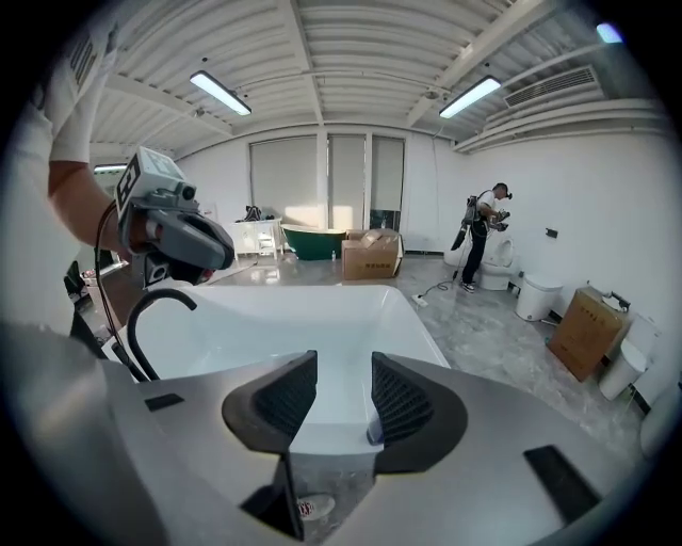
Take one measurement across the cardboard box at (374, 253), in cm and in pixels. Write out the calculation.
True size ~ 84.3 cm
Opposite edges: (342, 255), (402, 253)
Apparent size = sqrt((402 - 342)**2 + (255 - 253)**2) = 60 px
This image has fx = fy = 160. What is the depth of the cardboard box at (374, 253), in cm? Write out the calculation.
Depth = focal length * true size / apparent size = 160 * 84.3 / 60 = 224.8 cm
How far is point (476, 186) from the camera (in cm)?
268.6
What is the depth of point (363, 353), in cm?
90.4
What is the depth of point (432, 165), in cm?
289.9
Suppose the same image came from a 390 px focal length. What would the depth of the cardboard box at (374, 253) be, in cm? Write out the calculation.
Depth = focal length * true size / apparent size = 390 * 84.3 / 60 = 548.0 cm
